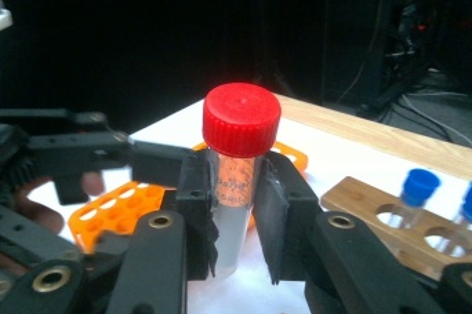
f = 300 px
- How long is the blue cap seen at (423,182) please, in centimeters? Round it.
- I'd put the blue cap seen at (423,182) at 2 centimeters.
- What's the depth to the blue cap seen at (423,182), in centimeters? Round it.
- I'd say 17 centimeters.
